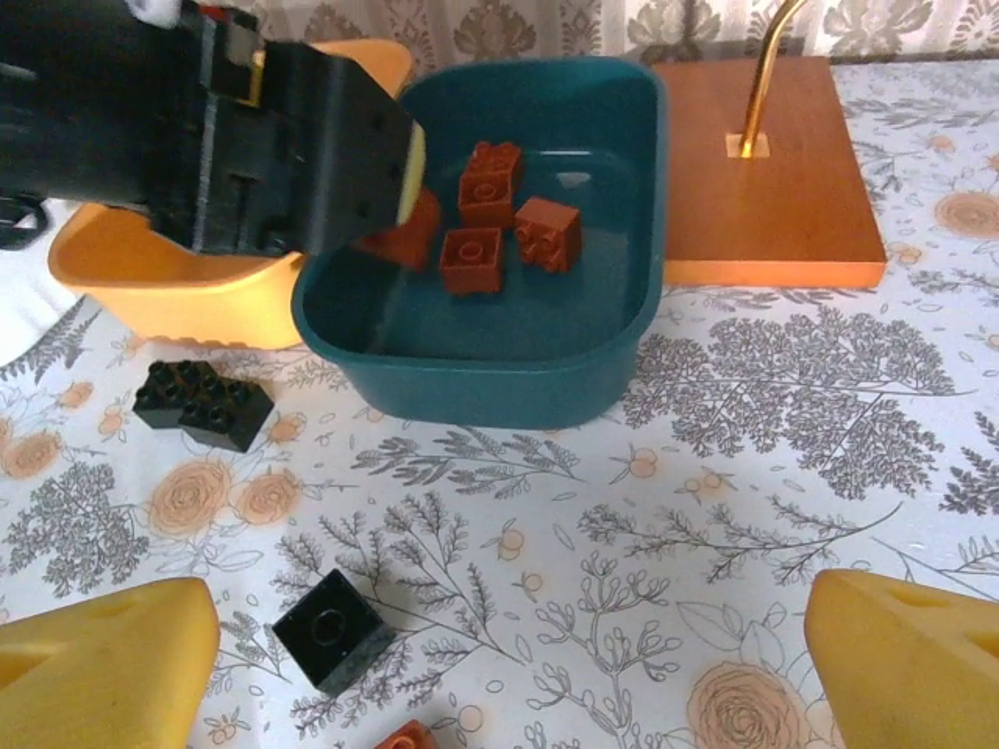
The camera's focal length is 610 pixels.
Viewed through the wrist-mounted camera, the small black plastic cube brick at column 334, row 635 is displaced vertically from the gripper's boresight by 11.2 cm down.
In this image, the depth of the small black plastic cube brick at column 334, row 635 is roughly 22.5 cm.
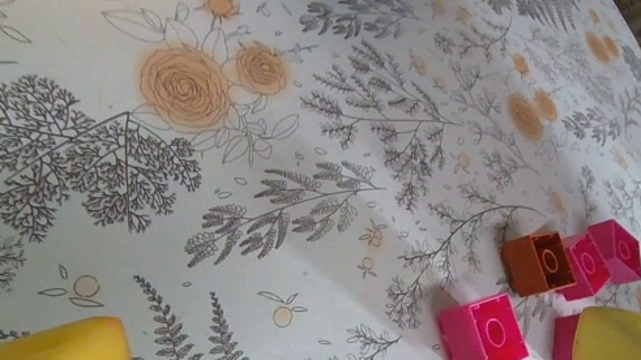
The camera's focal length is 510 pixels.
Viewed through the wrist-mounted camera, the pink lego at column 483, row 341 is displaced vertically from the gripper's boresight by 10.8 cm down.
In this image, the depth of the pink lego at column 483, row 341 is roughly 23.3 cm.
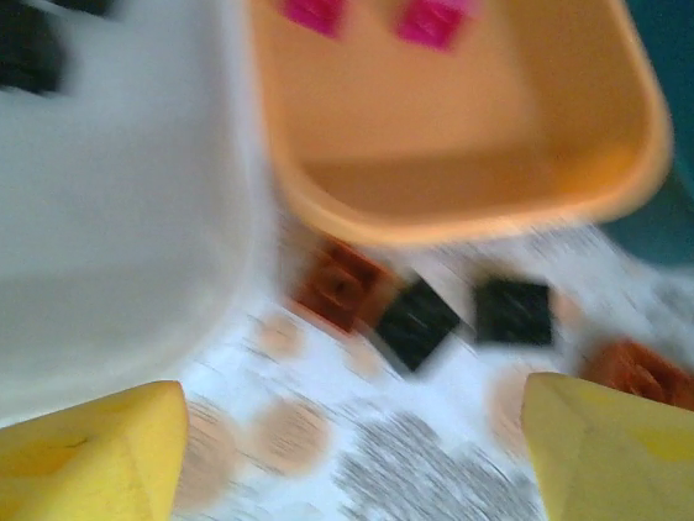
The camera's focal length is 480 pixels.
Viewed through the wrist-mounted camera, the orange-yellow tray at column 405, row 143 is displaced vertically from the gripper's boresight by 0.4 cm up.
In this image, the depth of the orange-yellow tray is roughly 24.0 cm.
